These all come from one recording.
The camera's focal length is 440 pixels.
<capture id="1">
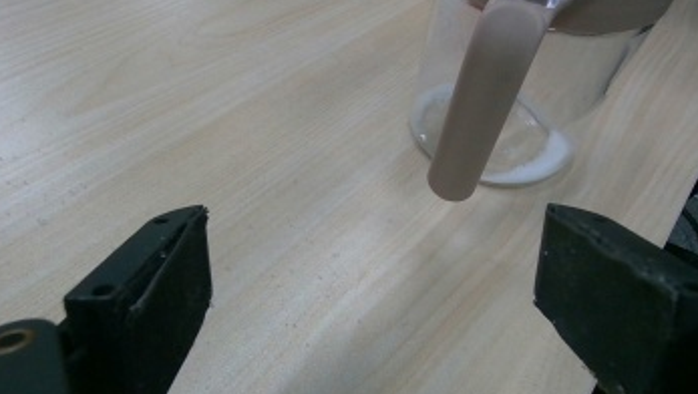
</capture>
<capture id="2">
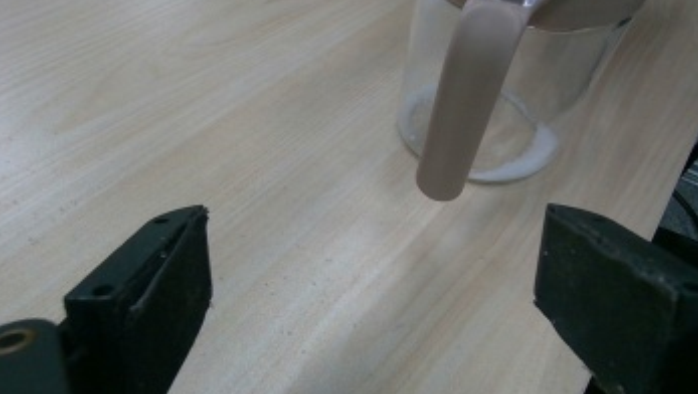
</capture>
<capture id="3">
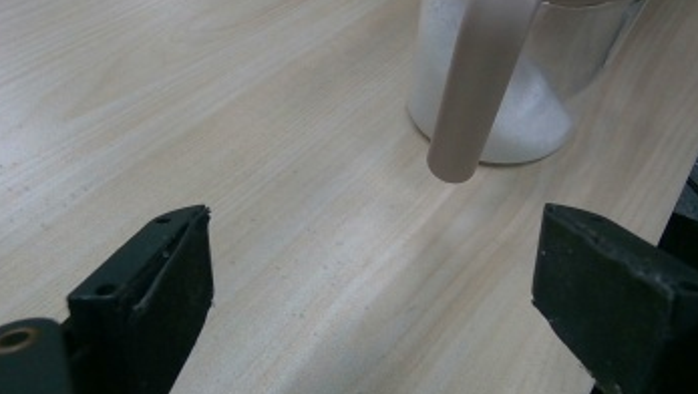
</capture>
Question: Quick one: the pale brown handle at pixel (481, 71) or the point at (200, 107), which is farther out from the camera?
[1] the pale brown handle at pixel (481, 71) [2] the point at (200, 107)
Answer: [2]

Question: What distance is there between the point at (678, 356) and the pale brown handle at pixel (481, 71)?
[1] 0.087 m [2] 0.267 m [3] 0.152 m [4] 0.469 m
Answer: [1]

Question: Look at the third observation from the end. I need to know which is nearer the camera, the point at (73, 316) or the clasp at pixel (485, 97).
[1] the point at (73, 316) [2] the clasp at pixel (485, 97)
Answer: [1]

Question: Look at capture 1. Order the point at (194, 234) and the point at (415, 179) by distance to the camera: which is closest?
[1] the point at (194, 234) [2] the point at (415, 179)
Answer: [1]

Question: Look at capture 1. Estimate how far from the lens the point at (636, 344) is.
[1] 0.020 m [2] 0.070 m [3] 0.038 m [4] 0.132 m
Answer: [2]

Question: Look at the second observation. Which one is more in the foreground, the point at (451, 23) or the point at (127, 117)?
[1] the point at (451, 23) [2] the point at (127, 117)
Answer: [1]

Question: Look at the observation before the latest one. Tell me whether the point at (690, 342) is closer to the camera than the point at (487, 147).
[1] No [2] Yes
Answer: [2]

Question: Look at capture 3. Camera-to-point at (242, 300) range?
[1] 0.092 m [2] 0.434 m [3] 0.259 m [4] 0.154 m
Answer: [4]

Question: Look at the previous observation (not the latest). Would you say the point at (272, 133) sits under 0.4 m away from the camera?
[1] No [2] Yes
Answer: [2]

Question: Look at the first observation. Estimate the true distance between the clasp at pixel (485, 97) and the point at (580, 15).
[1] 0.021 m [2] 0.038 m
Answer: [2]

